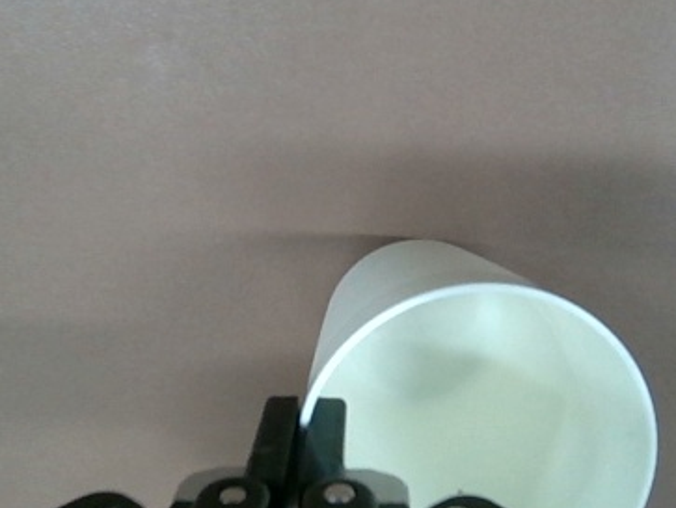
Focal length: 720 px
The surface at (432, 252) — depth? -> 0.207 meters
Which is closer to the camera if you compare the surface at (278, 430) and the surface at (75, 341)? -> The surface at (278, 430)
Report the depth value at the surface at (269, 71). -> 0.217 meters
